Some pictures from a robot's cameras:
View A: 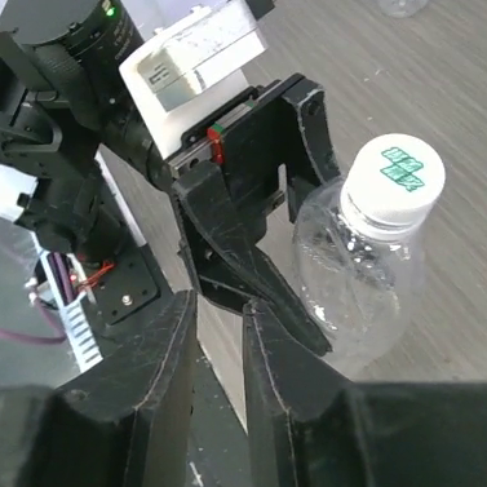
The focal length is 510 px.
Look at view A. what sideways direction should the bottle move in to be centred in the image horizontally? left
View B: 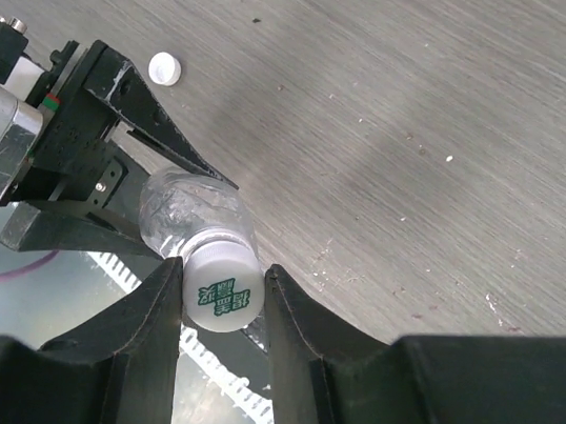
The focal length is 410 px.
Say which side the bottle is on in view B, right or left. left
